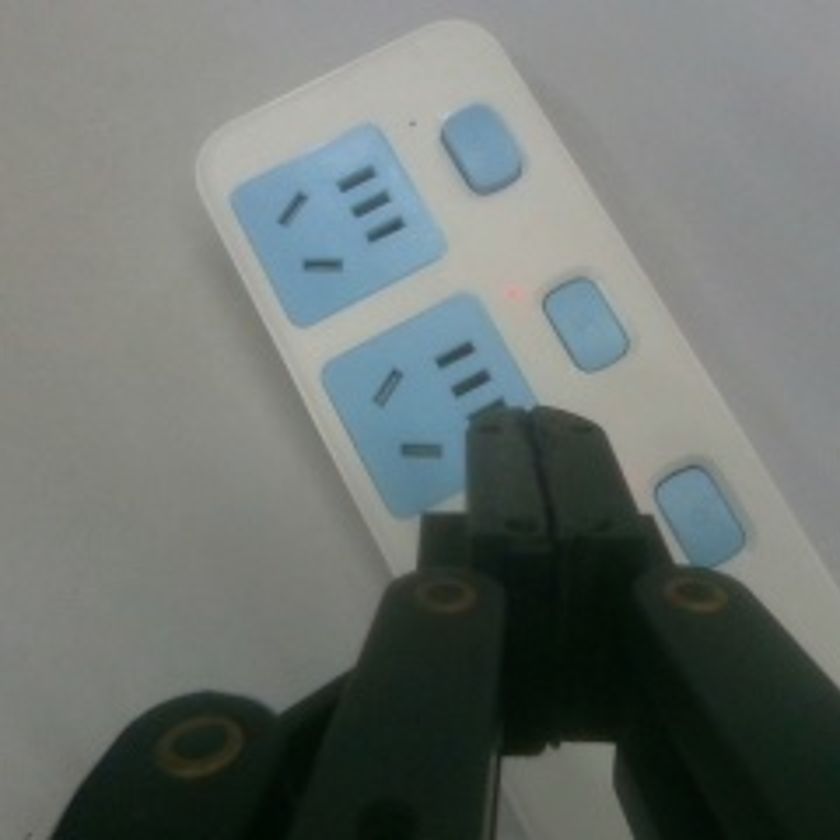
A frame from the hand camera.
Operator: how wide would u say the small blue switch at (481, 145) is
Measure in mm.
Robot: about 13 millimeters
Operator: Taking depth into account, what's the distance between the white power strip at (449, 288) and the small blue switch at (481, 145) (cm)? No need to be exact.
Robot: about 3 centimeters
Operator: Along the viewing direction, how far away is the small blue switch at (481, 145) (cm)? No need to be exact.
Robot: about 15 centimeters
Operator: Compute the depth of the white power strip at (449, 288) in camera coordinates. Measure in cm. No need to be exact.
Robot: about 15 centimeters
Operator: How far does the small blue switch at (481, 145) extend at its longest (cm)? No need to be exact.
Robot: about 2 centimeters
